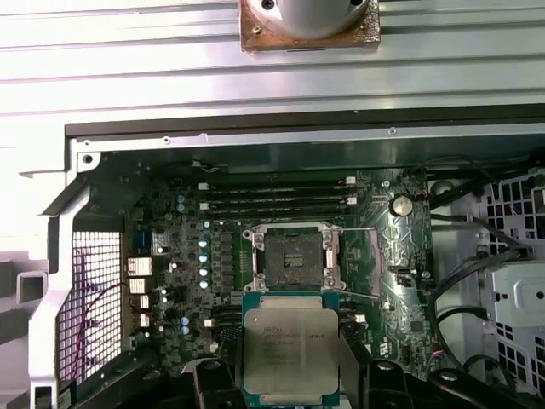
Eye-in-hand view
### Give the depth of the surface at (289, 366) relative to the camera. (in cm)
15.4 cm

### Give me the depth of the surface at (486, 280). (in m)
0.270 m

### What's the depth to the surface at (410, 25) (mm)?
379 mm

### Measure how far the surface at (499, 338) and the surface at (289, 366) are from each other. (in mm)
296 mm

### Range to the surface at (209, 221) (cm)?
35.0 cm

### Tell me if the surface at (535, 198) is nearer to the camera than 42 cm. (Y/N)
Y

